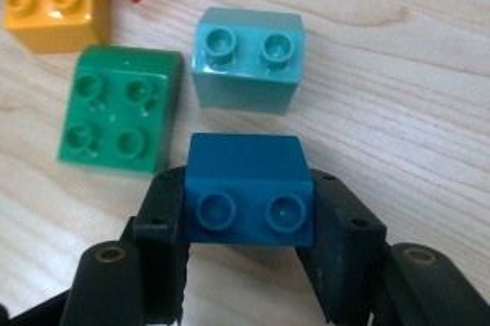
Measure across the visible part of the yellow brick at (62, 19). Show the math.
Real size ≈ 3.6 cm
Endpoints: (2, 19), (108, 19)
Apparent size = 108 − 2 = 106 px
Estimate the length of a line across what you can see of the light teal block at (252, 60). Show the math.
Real size ≈ 3.1 cm
Endpoints: (192, 55), (301, 65)
Apparent size = √((301 − 192)² + (65 − 55)²) = 109 px
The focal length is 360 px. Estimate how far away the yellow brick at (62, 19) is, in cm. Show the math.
Distance = focal length × real size ÷ apparent size = 360 × 3.6 ÷ 106 = 12.2 cm
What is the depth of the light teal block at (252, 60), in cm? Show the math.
Distance = focal length × real size ÷ apparent size = 360 × 3.1 ÷ 109 = 10.2 cm
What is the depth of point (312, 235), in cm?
8.6
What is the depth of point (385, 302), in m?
0.071
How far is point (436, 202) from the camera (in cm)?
12.0
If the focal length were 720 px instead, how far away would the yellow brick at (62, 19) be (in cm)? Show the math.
Distance = focal length × real size ÷ apparent size = 720 × 3.6 ÷ 106 = 24.5 cm
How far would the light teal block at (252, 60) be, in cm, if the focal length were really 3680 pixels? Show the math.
Distance = focal length × real size ÷ apparent size = 3680 × 3.1 ÷ 109 = 104.7 cm
